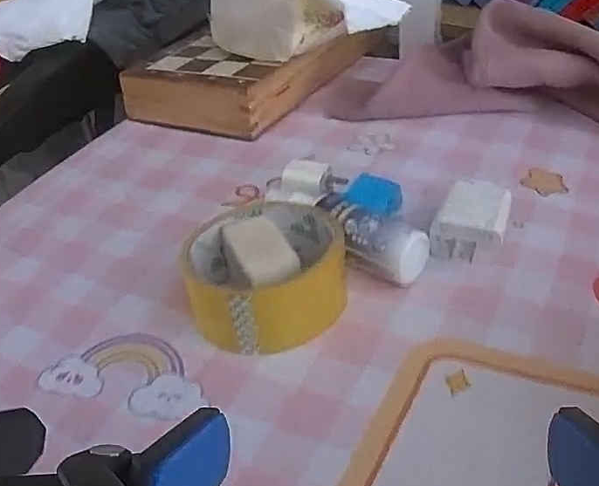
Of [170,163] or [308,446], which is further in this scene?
[170,163]

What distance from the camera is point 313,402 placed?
317mm

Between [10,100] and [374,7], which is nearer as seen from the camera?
[374,7]

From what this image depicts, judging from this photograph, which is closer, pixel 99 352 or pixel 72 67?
pixel 99 352

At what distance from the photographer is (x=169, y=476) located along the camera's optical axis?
104mm

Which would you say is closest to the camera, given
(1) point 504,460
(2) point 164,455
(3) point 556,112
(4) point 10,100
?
(2) point 164,455

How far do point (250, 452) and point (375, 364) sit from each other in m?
0.081

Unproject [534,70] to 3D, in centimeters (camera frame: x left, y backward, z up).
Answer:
(-19.5, -51.3, 14.8)

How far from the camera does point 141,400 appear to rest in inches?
12.92

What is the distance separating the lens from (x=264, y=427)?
1.008ft

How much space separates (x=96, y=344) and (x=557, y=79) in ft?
1.369

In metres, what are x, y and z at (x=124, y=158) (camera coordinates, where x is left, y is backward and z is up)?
(0.151, -0.544, 0.072)

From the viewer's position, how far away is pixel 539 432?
286mm

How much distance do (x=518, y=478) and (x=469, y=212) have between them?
0.575 feet

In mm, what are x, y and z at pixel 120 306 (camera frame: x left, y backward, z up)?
(111, -390, -38)

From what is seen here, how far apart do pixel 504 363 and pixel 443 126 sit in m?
0.271

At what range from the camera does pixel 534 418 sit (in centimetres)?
29.4

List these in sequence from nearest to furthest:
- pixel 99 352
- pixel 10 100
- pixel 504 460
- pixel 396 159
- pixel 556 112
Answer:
pixel 504 460, pixel 99 352, pixel 396 159, pixel 556 112, pixel 10 100

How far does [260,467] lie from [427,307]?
136mm

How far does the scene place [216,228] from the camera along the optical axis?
0.377 meters

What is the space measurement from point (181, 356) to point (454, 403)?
14.9 centimetres

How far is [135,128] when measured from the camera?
1.923 feet

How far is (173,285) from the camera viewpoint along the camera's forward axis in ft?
1.315
